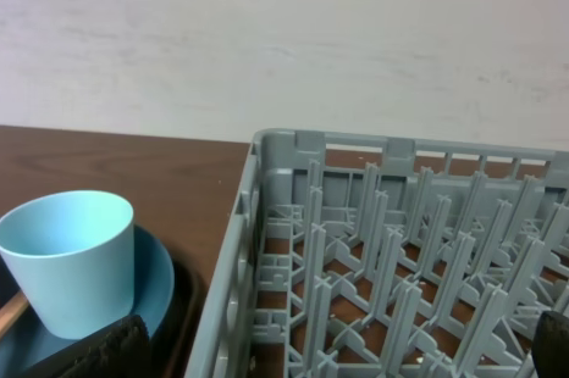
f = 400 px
<question>Which way should the gripper move sideways to bump into the light-blue cup, right or left, from the camera's view?</question>
<answer>left</answer>
<question>To set a cup down as far from the light-blue cup as possible, which side of the image should it go on, left or right?</question>
<answer>right</answer>
